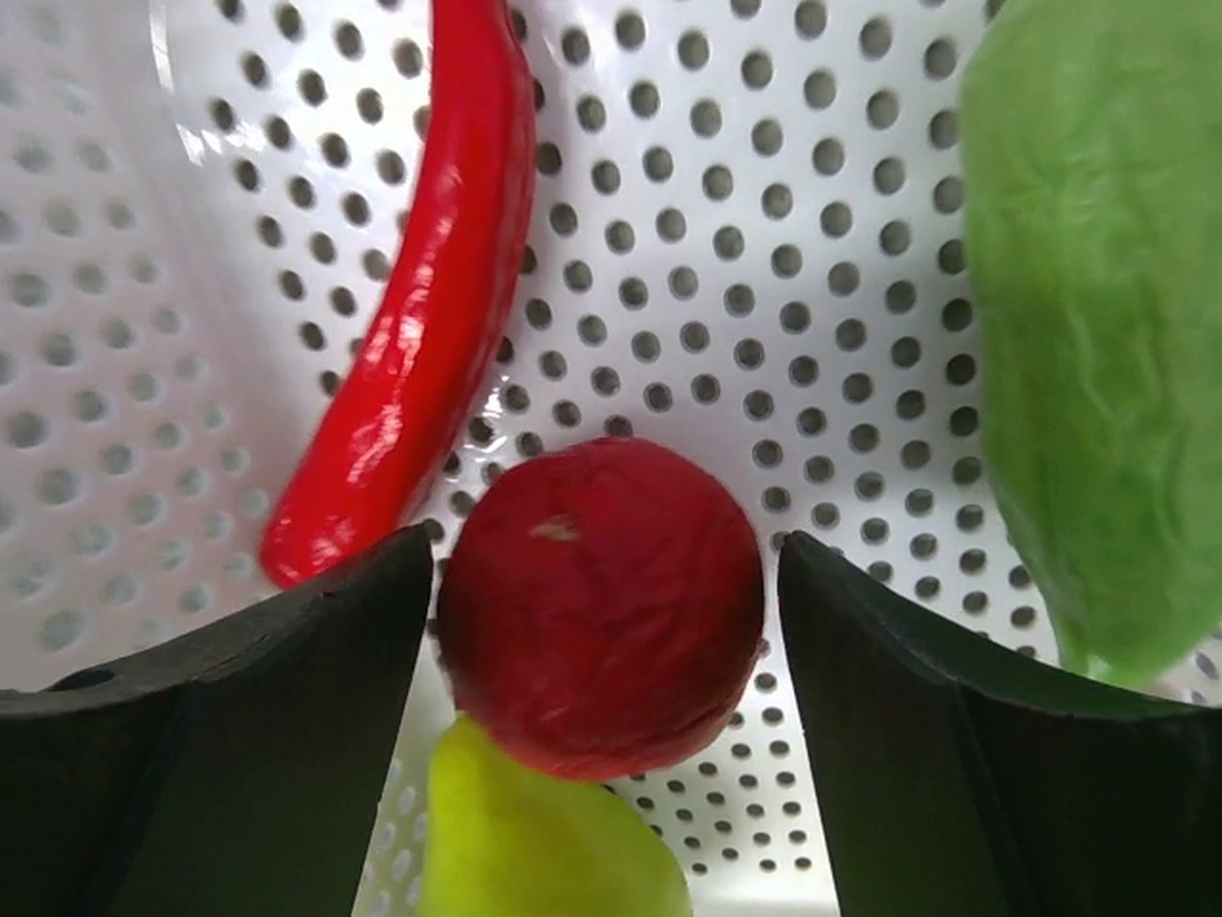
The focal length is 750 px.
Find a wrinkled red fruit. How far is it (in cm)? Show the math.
Location: (600, 602)
Opposite edges: (535, 767), (670, 451)
Span in the image = sqrt((670 - 535)**2 + (767 - 451)**2) = 344 px
True span ~ 6.3 cm
Distance = focal length * true span / span in the image = 750 * 6.3 / 344 = 13.7 cm
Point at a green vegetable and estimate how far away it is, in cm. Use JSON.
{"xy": [1093, 113], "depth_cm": 10.1}
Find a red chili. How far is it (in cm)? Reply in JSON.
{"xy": [392, 421], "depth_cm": 14.8}
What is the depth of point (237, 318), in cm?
16.9
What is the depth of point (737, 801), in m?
0.217
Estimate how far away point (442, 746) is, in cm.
18.7
